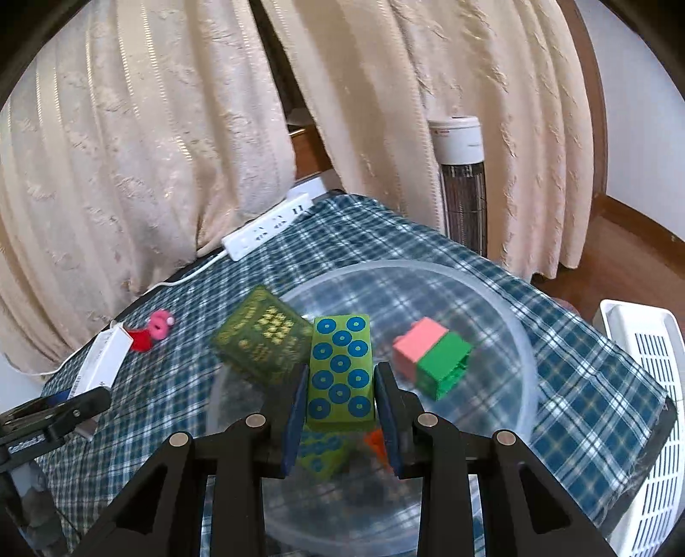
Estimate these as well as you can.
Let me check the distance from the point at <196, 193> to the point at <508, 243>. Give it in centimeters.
88.2 cm
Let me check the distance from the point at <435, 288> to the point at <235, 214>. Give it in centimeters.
35.0 cm
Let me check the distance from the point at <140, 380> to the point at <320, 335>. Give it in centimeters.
32.0 cm
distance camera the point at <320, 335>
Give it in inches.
5.2 in
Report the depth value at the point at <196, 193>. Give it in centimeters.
42.3 cm
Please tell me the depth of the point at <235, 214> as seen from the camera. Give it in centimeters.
40.9 cm
